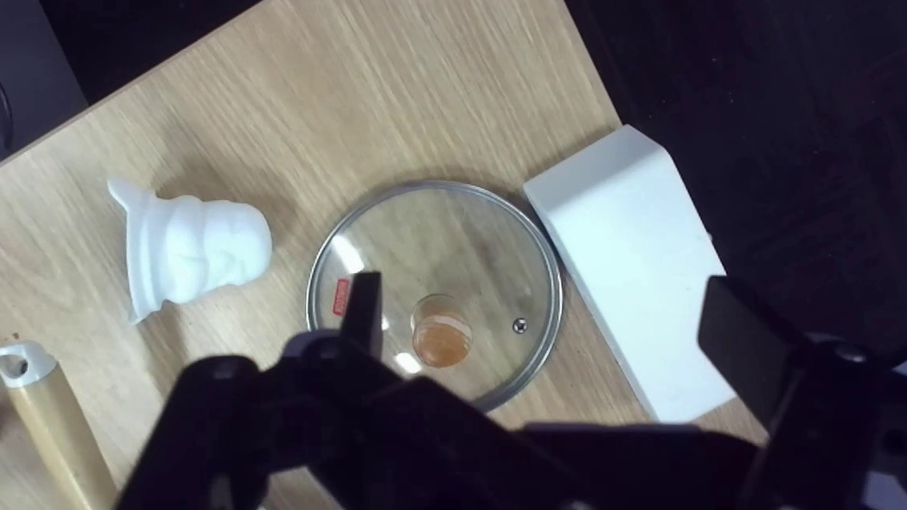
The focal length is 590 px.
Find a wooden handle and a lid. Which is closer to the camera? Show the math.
Wooden handle: at (46, 404), depth ≈ 31.2 cm
Lid: at (459, 252), depth ≈ 40.3 cm
Depths: 31.2 < 40.3
Closer: wooden handle
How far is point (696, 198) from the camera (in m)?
1.114
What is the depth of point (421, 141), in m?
0.385
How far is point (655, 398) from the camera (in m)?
0.366
